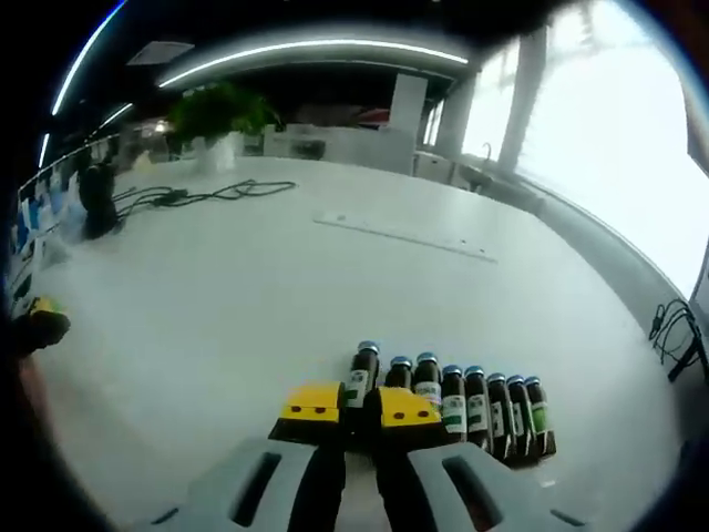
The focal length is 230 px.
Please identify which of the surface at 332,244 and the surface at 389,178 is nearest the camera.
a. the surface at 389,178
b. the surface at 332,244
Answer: b
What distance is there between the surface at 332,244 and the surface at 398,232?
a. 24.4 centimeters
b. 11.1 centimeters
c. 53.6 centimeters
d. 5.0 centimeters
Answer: b
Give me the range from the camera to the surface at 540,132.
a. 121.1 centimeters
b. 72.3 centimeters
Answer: a
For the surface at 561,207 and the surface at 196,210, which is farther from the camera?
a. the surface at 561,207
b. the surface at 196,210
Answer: a
